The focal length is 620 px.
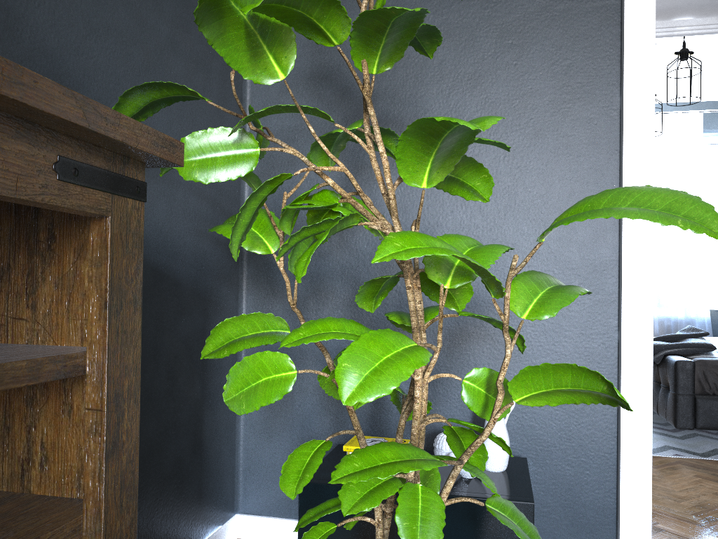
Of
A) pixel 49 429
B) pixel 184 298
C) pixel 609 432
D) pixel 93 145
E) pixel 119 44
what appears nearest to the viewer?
pixel 93 145

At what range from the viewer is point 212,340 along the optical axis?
142 centimetres

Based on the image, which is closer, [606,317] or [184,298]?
[184,298]

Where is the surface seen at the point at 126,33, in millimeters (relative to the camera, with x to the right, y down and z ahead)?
(-613, -648, 1639)

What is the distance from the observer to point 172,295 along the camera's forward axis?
1.89m

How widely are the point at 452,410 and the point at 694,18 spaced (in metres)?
2.20

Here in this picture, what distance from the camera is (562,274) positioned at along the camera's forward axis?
2136 millimetres

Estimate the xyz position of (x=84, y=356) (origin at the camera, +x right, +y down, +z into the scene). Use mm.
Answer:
(-390, 110, 883)

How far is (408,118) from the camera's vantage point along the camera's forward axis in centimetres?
226

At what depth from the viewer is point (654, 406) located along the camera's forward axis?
161 inches

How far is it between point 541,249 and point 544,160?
1.01 feet

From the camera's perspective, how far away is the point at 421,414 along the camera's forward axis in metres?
1.13

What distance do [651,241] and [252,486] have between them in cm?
168

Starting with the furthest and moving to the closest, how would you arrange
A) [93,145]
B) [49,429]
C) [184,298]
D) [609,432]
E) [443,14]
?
[443,14] → [609,432] → [184,298] → [49,429] → [93,145]

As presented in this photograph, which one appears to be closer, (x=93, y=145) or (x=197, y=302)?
(x=93, y=145)

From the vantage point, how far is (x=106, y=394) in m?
0.88

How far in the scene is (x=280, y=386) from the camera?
1.25 meters

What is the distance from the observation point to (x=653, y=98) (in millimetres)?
2075

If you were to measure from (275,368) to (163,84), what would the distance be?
648 mm

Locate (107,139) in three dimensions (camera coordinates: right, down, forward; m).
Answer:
(-0.33, -0.18, 0.82)

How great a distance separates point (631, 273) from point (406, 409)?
1201 millimetres

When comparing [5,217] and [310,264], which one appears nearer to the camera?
[5,217]

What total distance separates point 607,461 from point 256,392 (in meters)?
1.41
